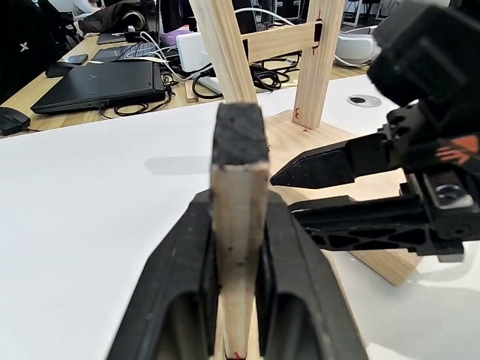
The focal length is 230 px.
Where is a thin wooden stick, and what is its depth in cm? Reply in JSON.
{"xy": [241, 150], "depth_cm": 5.2}
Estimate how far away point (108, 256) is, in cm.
20.0
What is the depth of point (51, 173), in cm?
29.9
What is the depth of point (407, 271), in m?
0.162
